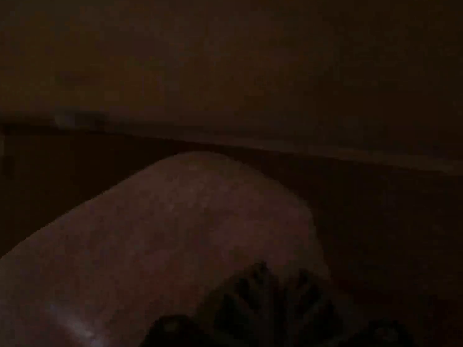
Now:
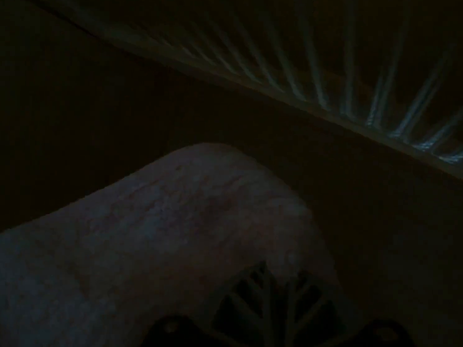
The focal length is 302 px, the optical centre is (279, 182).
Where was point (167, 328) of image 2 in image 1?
on the gripper
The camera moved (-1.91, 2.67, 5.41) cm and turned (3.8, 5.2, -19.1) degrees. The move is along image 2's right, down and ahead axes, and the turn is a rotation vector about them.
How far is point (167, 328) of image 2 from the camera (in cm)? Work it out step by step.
Same point in image 1: it moves with the camera, so can't triangulate
Depth ≈ 7.5 cm
